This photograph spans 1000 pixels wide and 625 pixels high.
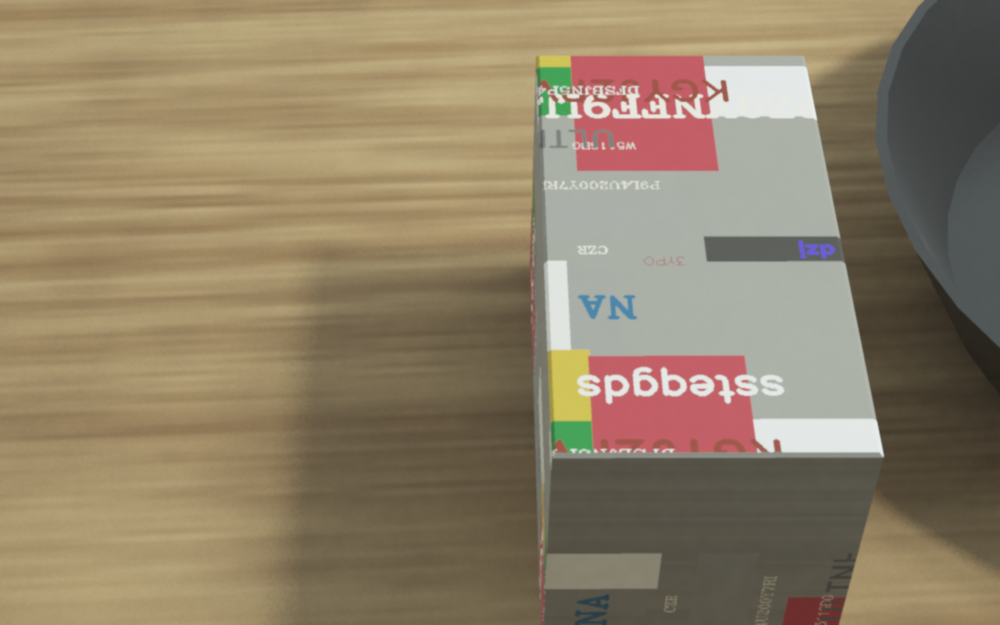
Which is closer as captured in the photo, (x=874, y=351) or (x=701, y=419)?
(x=701, y=419)

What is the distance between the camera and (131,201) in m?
0.526

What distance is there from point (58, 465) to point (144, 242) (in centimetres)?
8.2

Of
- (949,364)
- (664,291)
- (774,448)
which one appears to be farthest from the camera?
(949,364)

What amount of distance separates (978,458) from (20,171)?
287 mm

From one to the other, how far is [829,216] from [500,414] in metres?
0.107

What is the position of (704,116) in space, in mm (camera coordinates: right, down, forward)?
(50, -48, 437)

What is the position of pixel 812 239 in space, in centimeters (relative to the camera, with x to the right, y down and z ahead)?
(7.1, -1.7, 40.9)

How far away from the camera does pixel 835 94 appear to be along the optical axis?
562mm

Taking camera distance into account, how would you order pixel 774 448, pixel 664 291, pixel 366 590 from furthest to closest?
pixel 366 590 > pixel 664 291 > pixel 774 448

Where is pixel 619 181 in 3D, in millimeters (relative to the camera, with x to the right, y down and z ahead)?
(28, -31, 421)

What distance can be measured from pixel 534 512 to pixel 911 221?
4.78 inches

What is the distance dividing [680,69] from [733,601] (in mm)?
134

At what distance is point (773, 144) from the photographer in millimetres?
431

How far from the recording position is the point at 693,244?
407mm

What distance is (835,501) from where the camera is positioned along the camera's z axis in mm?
377

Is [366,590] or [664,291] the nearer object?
[664,291]

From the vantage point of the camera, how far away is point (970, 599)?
0.434 m

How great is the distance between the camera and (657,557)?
1.285ft

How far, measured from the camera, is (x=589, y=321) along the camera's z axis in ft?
1.281

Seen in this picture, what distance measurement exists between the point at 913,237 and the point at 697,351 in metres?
0.098

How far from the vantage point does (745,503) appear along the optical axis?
378 millimetres

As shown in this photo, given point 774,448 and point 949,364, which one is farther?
point 949,364
